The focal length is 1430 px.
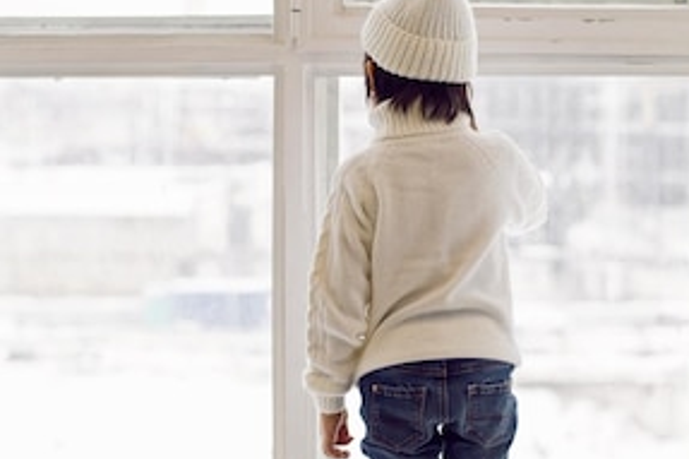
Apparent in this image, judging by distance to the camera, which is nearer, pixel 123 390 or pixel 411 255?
pixel 411 255

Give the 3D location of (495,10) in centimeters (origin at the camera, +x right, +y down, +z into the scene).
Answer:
(22, -32, 209)

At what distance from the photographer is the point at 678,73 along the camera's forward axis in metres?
2.10

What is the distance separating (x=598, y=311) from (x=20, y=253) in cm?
88

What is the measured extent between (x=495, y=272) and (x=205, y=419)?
57cm

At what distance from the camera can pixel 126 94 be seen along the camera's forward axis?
2188mm

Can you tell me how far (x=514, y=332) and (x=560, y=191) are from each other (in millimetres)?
231

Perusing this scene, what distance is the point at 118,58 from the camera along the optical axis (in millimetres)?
2138

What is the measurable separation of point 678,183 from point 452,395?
535mm

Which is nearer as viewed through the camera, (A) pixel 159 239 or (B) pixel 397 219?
(B) pixel 397 219

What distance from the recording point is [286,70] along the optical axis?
2.11 metres

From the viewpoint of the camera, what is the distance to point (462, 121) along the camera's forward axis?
1.90 meters

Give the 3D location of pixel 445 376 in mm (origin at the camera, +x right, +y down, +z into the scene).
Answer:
(132, 192, 1870)

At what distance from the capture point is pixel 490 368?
1887 mm

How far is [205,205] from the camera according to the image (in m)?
2.19

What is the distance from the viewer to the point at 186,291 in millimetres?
2198

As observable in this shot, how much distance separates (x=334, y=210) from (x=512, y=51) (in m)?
0.40

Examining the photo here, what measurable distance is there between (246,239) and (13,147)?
1.24 feet

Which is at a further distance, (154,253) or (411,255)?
(154,253)

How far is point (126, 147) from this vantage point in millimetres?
2191

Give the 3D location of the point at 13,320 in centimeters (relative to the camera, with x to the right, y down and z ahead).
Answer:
(-50, 14, 222)
